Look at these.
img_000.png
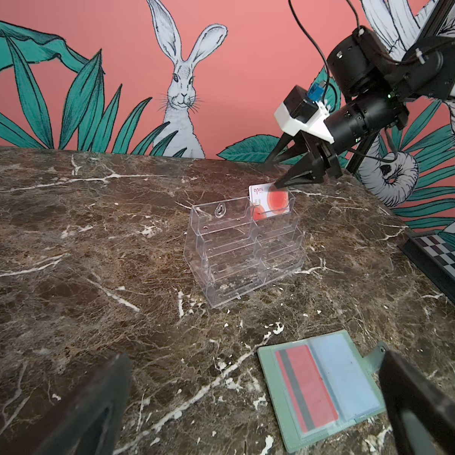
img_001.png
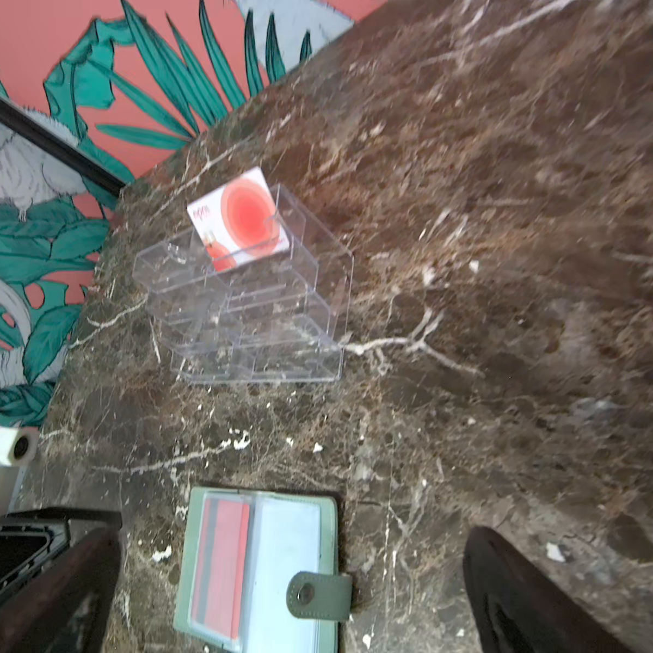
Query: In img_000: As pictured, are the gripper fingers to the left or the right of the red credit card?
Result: Left
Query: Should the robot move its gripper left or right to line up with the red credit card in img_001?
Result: Left
